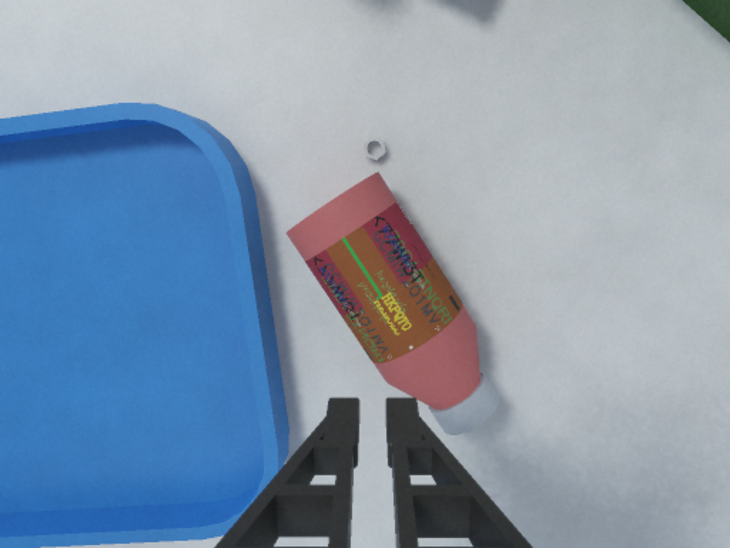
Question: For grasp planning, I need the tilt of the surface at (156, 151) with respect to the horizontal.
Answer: 0°

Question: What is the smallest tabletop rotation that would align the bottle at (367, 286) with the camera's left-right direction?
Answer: 57°

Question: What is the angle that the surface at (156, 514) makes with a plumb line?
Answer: 0°

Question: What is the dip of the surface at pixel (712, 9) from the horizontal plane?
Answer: 90°

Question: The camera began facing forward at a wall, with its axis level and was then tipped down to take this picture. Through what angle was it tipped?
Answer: 79°

